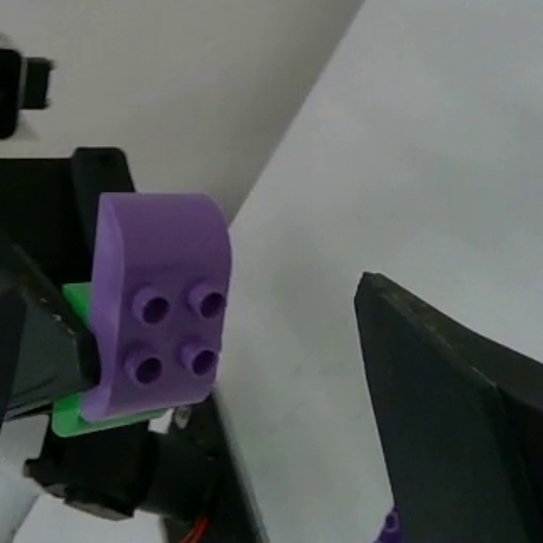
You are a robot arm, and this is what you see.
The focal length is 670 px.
Longest visible extent of the purple brick seen at (162, 253) (inches)? Just the number. 2.2
Determine the physical width of the purple brick seen at (162, 253). Measure in inches. Just the number. 1.4
What distance is the long green lego seen at (68, 425) from the camera at (inches)? Just the number. 7.5
